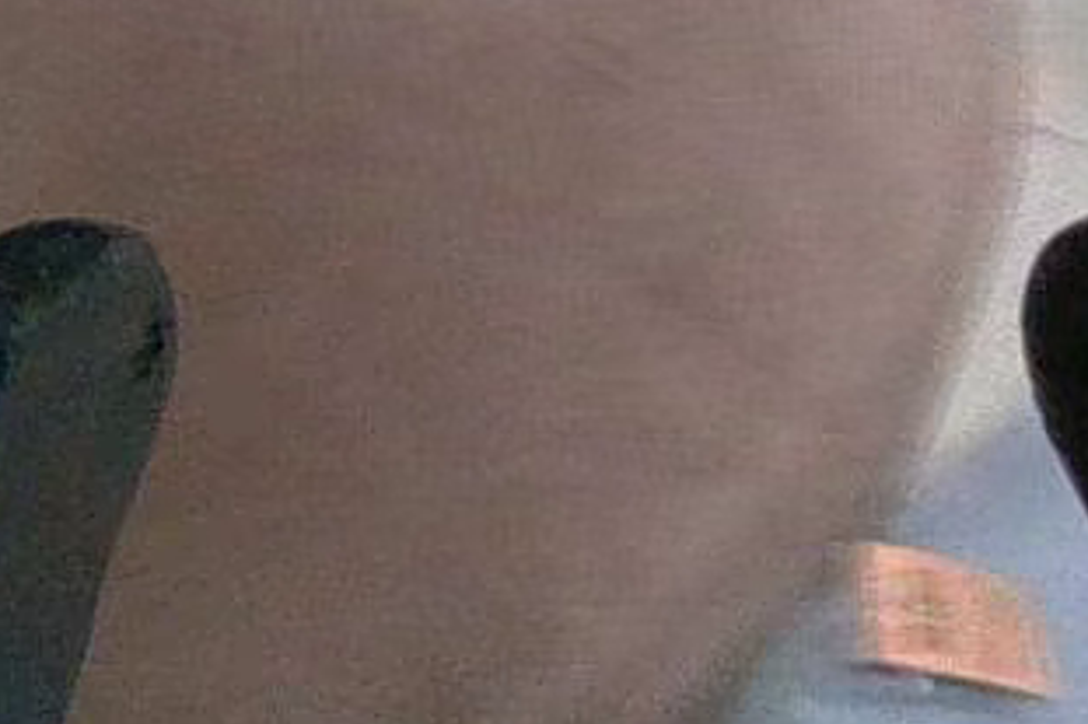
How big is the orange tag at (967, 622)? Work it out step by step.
Actual span ≈ 5.9 cm
Endpoints: (852, 600), (1044, 638)
Apparent span = √((1044 - 852)² + (638 - 600)²) = 196 px
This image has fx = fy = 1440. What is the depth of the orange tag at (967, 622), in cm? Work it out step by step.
Depth = focal length × actual span / apparent span = 1440 × 5.9 / 196 = 43.3 cm
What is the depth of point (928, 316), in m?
0.508
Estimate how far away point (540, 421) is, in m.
0.442
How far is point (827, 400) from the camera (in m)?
0.469
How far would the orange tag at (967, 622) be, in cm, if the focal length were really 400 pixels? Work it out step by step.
Depth = focal length × actual span / apparent span = 400 × 5.9 / 196 = 12.0 cm
